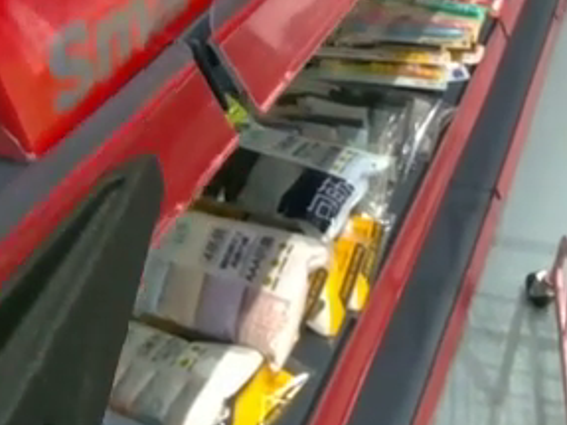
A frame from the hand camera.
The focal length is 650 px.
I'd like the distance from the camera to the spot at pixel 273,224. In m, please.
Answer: 0.649 m
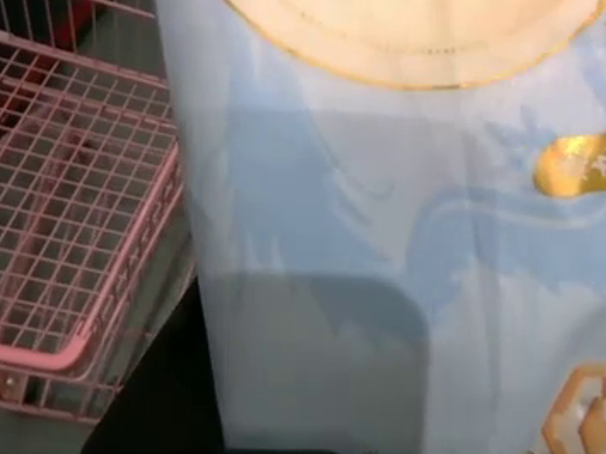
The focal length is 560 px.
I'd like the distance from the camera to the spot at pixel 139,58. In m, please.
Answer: 1.387 m
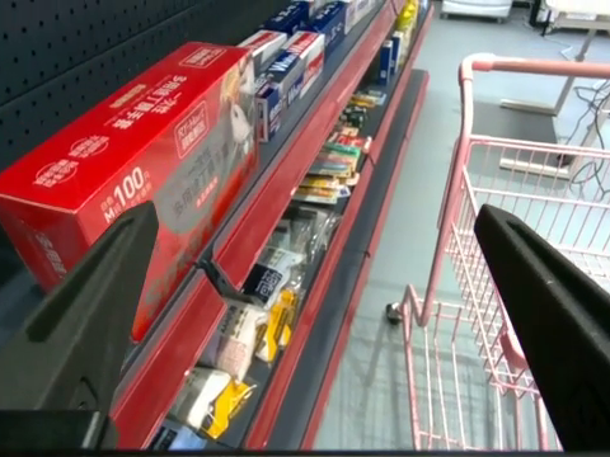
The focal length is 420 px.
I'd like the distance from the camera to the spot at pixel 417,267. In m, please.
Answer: 1.519 m
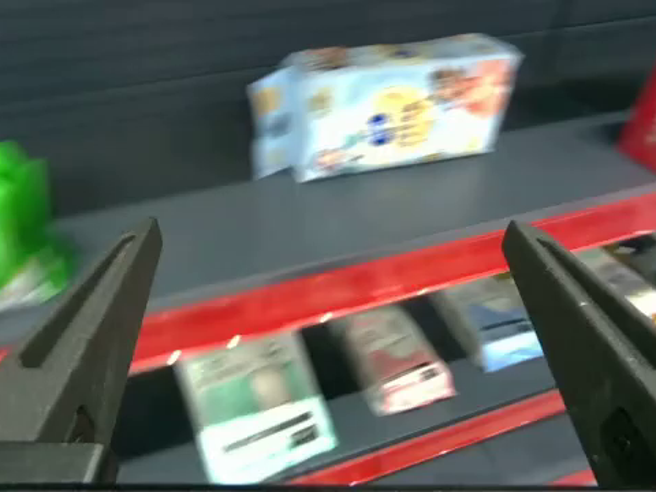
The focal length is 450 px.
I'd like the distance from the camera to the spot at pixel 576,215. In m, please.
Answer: 0.404 m
